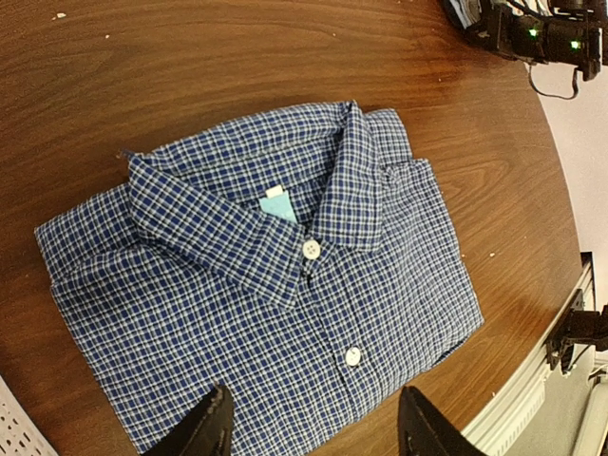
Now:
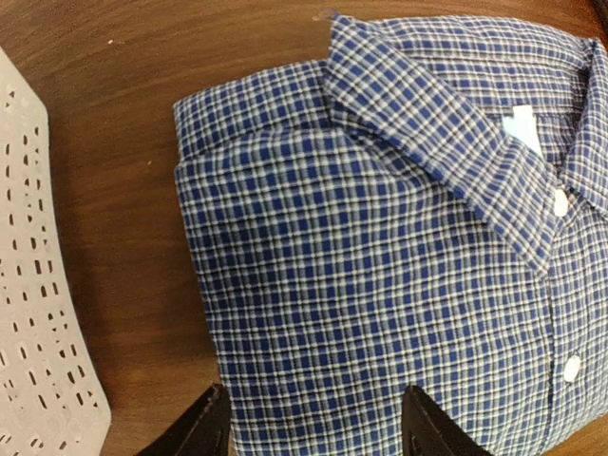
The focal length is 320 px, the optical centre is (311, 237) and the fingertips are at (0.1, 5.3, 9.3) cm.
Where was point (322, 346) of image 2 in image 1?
[177, 392]
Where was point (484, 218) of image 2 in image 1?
[240, 286]
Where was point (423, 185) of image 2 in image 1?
[202, 268]
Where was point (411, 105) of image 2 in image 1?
[186, 217]
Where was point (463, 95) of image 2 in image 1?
[223, 196]
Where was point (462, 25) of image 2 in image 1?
[224, 134]
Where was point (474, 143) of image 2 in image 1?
[234, 230]
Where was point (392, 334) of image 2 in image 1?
[217, 375]
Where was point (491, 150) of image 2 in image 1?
[248, 230]
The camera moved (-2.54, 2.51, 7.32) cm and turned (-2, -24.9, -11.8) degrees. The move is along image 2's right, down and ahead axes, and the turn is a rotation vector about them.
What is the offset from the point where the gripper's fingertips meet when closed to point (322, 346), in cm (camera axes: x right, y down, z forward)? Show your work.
Same point in image 1: (177, 392)
Lens distortion: too large to triangulate
Depth ≈ 11.6 cm
Right of the camera = (x - centre x) * depth / focal length = (322 - 311) * 11.6 / 320 = 0.4 cm
Down from the camera = (y - centre y) * depth / focal length = (346 - 237) * 11.6 / 320 = 4.0 cm
From the fingertips = (right, down, depth) - fingertips = (0.4, 4.0, 11.6) - (0.1, 5.3, 9.3) = (0.3, -1.3, 2.3) cm
Would closing now pinch that exact spot? no
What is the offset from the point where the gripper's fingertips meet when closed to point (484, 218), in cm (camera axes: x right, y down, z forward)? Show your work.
Same point in image 1: (240, 286)
Lens distortion: too large to triangulate
Depth ≈ 9.4 cm
Right of the camera ≈ 5.6 cm
Down from the camera ≈ -0.6 cm
From the fingertips = (right, down, depth) - fingertips = (5.6, -0.6, 9.4) - (0.1, 5.3, 9.3) = (5.5, -5.9, 0.1) cm
Would closing now pinch that exact spot? no
